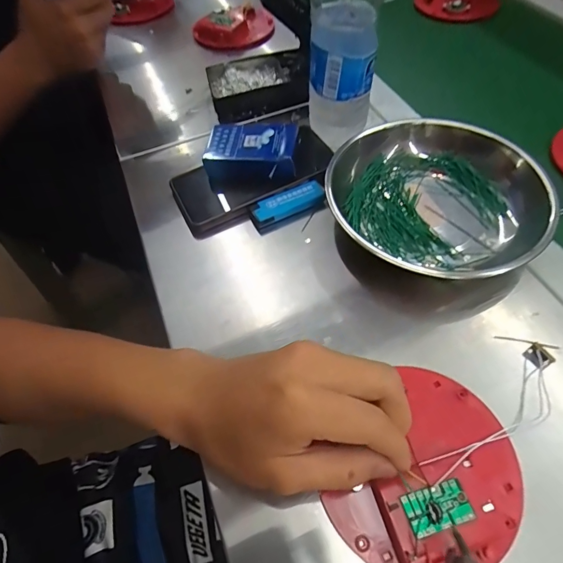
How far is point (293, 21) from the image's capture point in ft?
1.443

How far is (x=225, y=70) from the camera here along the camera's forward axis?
1.586ft

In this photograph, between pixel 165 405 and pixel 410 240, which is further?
pixel 410 240

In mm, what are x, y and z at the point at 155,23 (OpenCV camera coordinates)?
(-214, -438, 650)

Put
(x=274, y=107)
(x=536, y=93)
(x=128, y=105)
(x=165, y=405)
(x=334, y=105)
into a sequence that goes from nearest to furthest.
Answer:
(x=165, y=405) → (x=334, y=105) → (x=274, y=107) → (x=536, y=93) → (x=128, y=105)

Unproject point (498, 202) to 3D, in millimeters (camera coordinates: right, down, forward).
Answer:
(205, -74, 360)

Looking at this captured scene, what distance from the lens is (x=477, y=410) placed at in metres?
0.256

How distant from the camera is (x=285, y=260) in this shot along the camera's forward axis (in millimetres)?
346

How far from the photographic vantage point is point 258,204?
36.9 centimetres

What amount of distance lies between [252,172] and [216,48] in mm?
306

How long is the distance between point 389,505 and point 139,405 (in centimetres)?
15.5

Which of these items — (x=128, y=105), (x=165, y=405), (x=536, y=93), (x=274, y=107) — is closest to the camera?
(x=165, y=405)

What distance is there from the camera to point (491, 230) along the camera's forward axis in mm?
346

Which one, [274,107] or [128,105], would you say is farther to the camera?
[128,105]

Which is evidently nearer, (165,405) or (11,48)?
(165,405)

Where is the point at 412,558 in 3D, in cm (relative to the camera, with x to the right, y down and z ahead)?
(6.9, 14.7, 20.2)

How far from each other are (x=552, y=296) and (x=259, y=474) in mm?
254

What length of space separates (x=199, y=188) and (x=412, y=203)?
21.0cm

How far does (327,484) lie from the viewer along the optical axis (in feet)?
0.660

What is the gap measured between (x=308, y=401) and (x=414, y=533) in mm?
102

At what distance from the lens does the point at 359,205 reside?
1.192ft

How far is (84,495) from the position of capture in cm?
34.3

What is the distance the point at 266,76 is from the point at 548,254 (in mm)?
379
